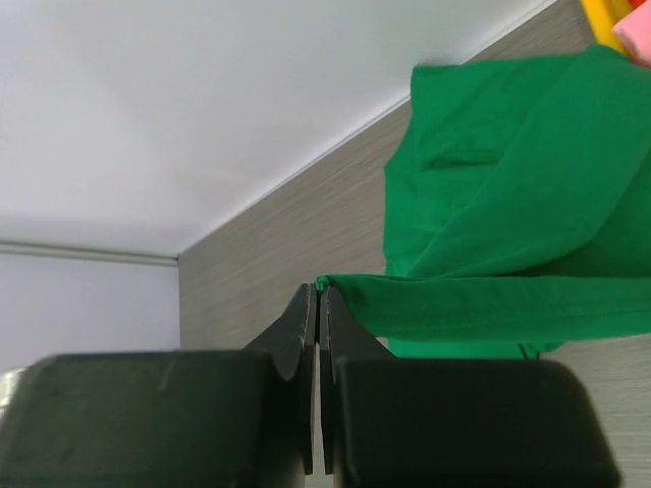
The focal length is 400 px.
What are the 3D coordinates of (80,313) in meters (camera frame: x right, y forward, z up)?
(-0.531, 0.861, -0.150)

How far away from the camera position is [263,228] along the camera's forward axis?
73.6 centimetres

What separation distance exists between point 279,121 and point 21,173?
0.400 m

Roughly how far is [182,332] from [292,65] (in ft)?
2.318

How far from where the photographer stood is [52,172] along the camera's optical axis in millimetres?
601

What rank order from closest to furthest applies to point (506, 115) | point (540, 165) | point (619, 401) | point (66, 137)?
point (540, 165) → point (619, 401) → point (506, 115) → point (66, 137)

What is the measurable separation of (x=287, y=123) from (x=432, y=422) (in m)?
0.556

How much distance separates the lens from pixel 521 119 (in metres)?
0.398

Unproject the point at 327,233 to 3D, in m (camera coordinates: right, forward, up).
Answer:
(0.003, 0.605, 0.015)

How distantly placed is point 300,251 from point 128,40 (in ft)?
1.207

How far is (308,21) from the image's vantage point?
39.8cm

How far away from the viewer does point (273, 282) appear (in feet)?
2.274

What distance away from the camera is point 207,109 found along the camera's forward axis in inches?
19.96

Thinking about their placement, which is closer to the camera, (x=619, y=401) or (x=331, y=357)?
(x=331, y=357)

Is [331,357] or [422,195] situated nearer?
[331,357]

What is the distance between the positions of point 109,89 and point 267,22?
20.3cm

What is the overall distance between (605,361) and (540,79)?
0.265 meters

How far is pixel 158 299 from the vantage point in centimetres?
97.9

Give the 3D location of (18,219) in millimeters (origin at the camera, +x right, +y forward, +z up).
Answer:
(-567, 732, 45)

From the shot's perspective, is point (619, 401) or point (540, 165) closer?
point (540, 165)

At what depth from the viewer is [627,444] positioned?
31.5 cm

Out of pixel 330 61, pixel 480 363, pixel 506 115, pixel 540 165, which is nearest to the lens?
pixel 480 363

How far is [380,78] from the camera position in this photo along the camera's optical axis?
19.25 inches
